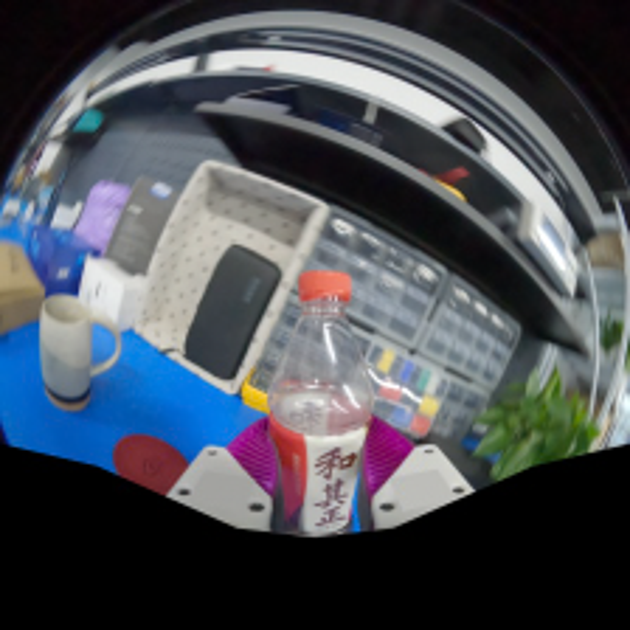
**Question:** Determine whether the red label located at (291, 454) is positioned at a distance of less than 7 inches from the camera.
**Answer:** Yep.

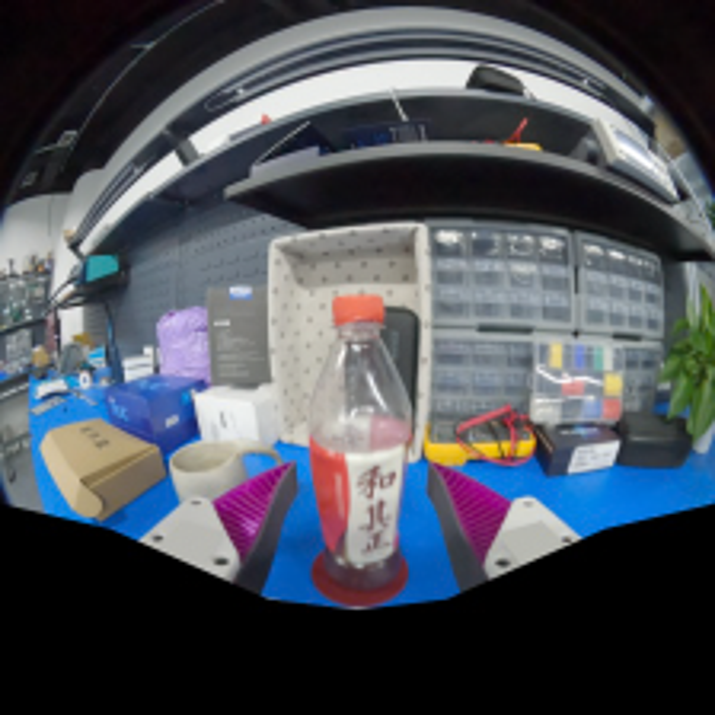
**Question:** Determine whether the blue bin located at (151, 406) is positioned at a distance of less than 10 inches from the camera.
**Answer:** Nope.

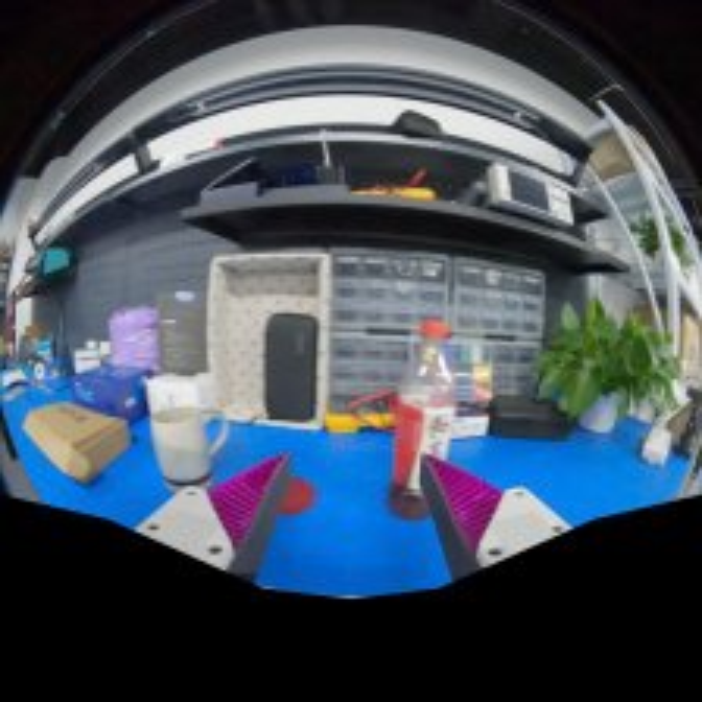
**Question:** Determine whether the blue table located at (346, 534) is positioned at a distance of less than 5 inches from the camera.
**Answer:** Nope.

